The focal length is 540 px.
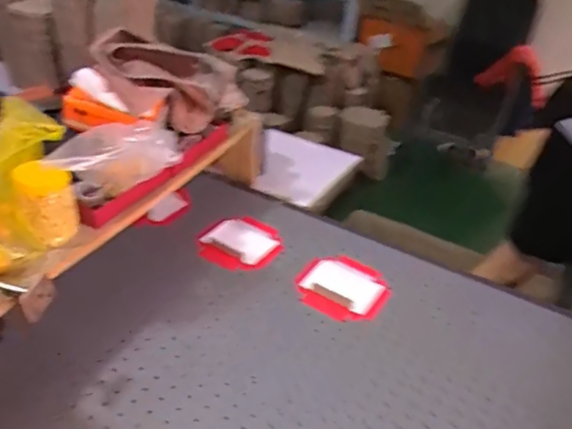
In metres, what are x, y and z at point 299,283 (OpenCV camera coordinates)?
(0.025, 0.130, 1.016)

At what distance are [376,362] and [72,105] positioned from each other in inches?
27.19

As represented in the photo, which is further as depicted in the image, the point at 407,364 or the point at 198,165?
the point at 198,165

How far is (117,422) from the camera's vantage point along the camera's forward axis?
0.75 meters

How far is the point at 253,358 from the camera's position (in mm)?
863

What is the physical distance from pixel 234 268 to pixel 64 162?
15.62 inches

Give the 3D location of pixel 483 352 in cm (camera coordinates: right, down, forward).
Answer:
(33.6, 23.4, 91.5)

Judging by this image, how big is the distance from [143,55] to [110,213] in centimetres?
38.2

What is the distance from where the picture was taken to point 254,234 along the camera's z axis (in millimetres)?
1132

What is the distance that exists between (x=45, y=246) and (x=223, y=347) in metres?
0.32

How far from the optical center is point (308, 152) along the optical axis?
1.46 meters

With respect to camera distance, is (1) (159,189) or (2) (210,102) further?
(2) (210,102)

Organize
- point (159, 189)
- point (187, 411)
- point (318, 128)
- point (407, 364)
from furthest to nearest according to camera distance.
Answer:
point (318, 128), point (159, 189), point (407, 364), point (187, 411)

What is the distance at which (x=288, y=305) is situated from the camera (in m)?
0.98

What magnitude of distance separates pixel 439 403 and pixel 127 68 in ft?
2.62

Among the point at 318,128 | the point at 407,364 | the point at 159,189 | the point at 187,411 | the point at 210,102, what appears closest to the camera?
the point at 187,411

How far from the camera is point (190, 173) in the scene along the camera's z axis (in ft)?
3.34

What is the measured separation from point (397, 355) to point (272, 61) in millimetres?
2205

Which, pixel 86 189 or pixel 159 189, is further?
pixel 159 189

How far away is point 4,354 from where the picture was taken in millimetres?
883

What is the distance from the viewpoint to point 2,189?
791 mm

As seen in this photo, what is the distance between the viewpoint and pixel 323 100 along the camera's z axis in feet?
9.27

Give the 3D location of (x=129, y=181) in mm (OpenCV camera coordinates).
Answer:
(-251, -52, 865)
